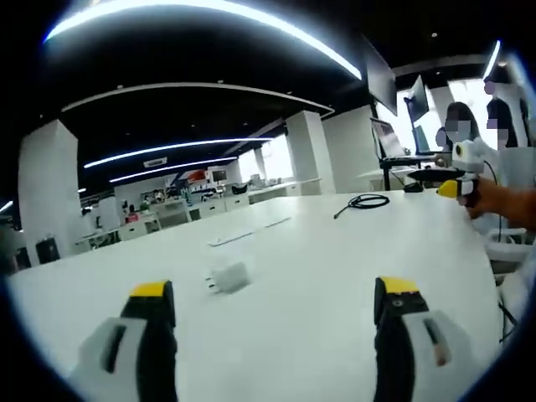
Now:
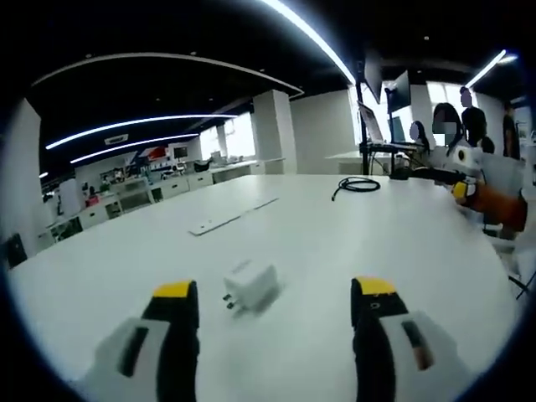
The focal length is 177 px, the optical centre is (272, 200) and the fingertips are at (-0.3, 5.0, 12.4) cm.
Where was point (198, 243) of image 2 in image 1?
[212, 253]
